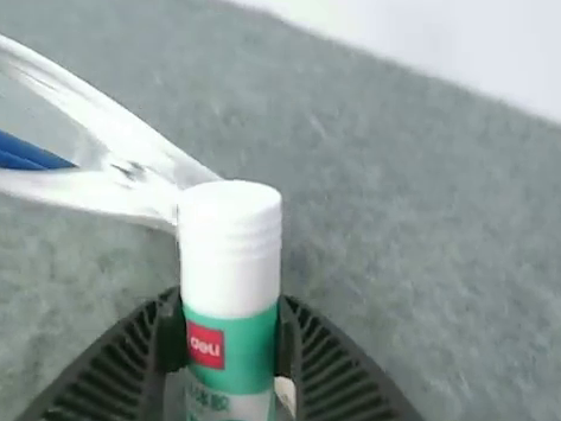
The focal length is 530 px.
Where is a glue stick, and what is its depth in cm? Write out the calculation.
Pixel: (230, 218)
Edges: (187, 334), (274, 334)
Span in pixels = 274 - 187 = 87 px
True span ≈ 1.9 cm
Distance from the camera = focal length × true span / span in pixels = 530 × 1.9 / 87 = 11.6 cm
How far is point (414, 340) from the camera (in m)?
0.32
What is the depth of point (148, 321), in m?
0.11
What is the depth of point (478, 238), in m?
0.38
